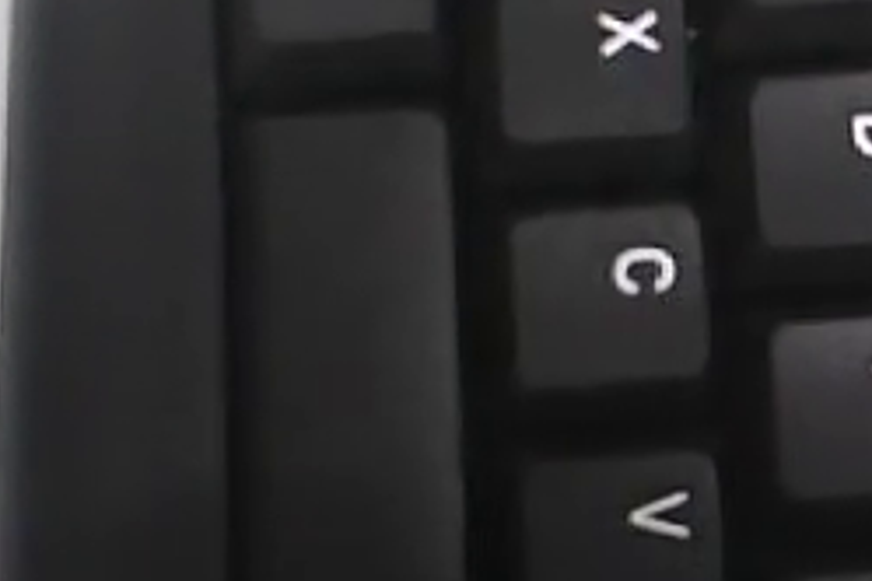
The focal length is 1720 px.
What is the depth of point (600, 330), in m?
0.128
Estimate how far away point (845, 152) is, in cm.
13.0
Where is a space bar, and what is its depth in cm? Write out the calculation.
Position in the image: (341, 225)
Opposite edges: (237, 541), (464, 538)
Size in the image = √((464 - 237)² + (541 - 538)²) = 227 px
Physical size ≈ 1.7 cm
Depth = focal length × physical size / size in the image = 1720 × 1.7 / 227 = 12.9 cm
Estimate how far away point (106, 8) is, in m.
0.138
